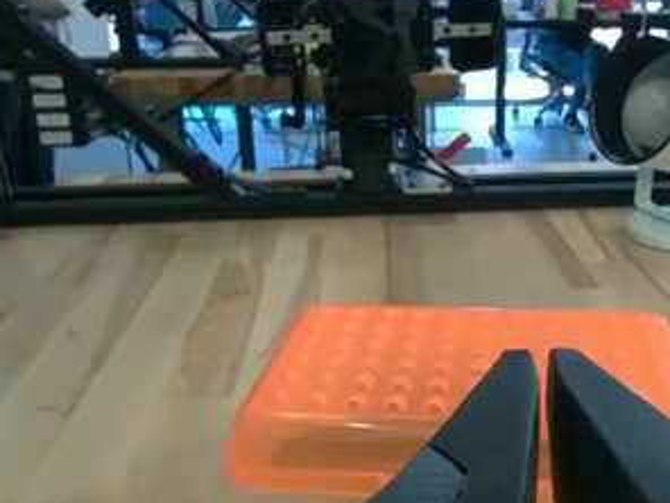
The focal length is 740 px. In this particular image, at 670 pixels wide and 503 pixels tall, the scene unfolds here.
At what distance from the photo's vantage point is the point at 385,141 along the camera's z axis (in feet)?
2.451

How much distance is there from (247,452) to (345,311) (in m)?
0.102

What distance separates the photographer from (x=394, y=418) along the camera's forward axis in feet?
1.108

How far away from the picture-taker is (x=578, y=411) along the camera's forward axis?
8.1cm

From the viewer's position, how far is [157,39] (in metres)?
2.243

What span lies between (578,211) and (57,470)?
53.5 cm

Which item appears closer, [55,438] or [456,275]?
[55,438]

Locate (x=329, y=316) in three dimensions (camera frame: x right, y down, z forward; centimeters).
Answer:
(-0.1, 3.6, 41.7)

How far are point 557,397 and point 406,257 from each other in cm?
55.9

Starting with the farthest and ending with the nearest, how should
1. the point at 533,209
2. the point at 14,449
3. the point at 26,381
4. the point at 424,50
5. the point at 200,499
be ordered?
the point at 533,209
the point at 424,50
the point at 26,381
the point at 14,449
the point at 200,499

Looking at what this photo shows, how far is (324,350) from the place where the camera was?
389mm

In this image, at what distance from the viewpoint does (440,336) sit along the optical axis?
0.390 meters

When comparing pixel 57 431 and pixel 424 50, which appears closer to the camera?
pixel 57 431

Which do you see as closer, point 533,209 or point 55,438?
point 55,438

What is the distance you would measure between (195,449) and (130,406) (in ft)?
0.217

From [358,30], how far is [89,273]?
0.296 m

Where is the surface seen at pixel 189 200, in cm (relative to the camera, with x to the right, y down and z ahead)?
(-13.9, -5.0, 77.6)

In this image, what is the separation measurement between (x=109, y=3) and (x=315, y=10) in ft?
5.450

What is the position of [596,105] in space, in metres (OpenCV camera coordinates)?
(0.240, -0.135, 0.650)

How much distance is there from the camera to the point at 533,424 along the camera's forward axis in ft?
0.253

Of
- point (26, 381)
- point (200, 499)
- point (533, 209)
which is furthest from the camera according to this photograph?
point (533, 209)

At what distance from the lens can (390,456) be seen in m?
0.331

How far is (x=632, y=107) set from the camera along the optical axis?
24.34 inches
